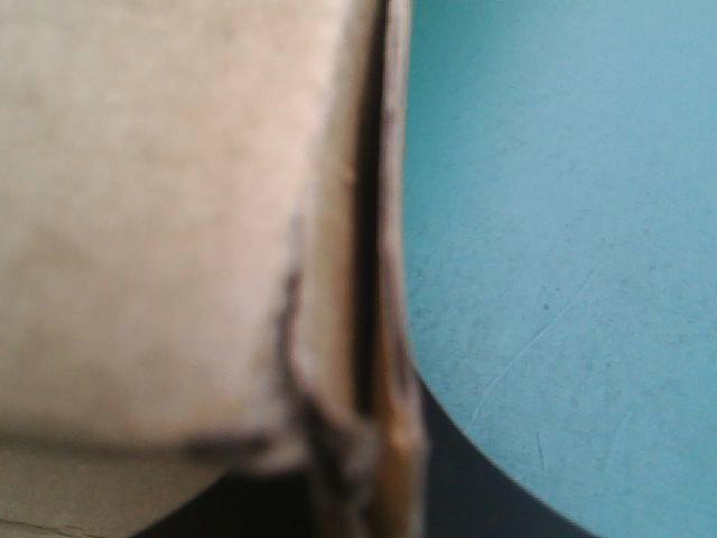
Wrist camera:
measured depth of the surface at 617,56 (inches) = 10.8
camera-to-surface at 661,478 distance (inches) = 7.9
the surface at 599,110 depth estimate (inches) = 10.4
